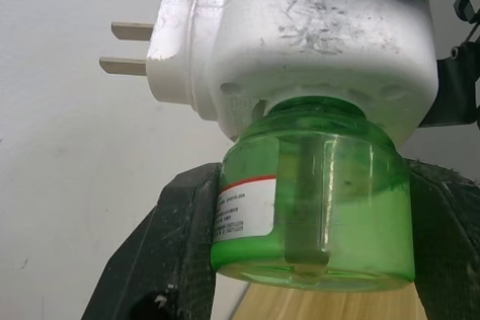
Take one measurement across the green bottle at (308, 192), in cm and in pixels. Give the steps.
True span ≈ 3.7 cm
Edges: (219, 190), (409, 196)
Span in pixels = sqrt((409 - 219)^2 + (196 - 190)^2) = 190 px
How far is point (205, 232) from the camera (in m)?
0.074
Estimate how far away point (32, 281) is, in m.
0.218
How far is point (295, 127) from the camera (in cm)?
7.5
